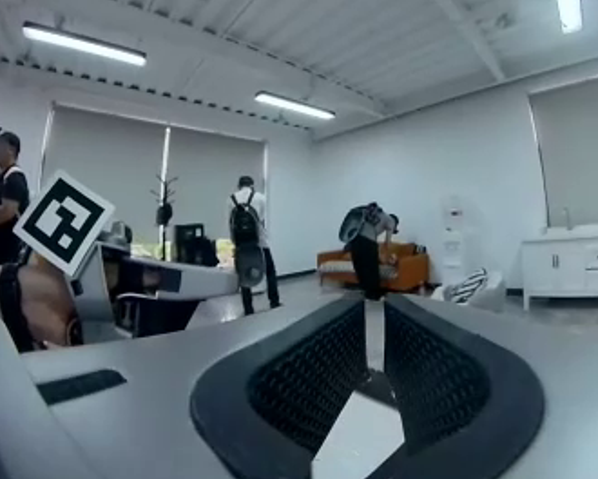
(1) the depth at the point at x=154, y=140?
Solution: Approx. 3.90 metres.
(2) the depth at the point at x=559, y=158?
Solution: Approx. 2.06 metres.
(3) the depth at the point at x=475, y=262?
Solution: Approx. 3.01 metres.
